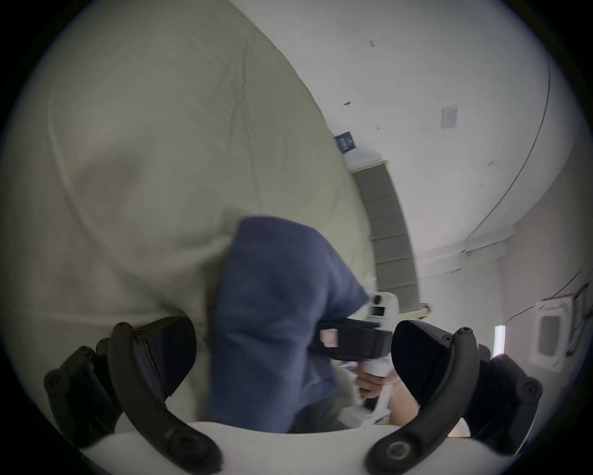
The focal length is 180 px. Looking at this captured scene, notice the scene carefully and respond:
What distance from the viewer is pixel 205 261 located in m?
0.106

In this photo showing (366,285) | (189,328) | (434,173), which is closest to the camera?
(189,328)

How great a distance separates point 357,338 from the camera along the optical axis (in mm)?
134

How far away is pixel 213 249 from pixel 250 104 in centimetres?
20.7

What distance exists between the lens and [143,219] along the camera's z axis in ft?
0.235

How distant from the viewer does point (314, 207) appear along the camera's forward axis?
1.051ft

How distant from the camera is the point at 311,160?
14.66 inches

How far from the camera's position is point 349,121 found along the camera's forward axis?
967 millimetres

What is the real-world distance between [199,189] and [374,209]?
4.056ft

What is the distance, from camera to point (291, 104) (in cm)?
36.0

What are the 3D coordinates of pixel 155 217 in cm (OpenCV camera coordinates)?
(-8.1, -1.2, 7.9)

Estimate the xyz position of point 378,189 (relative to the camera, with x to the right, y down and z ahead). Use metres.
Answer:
(0.621, -0.368, 1.207)

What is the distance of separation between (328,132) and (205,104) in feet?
2.720

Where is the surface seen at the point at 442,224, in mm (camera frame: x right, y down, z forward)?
(1861, -182, 1741)

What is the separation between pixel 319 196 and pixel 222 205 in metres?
0.264

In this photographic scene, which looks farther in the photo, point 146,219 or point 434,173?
point 434,173

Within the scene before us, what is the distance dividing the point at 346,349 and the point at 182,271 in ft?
0.467

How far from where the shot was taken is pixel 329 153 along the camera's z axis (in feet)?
1.988

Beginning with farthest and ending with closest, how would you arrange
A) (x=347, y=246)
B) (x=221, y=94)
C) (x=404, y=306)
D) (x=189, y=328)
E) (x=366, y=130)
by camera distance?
(x=366, y=130) → (x=404, y=306) → (x=347, y=246) → (x=221, y=94) → (x=189, y=328)

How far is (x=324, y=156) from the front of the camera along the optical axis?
50.5 centimetres

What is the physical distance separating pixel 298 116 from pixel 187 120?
0.365 m

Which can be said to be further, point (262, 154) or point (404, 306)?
point (404, 306)

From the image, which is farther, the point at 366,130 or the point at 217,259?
the point at 366,130
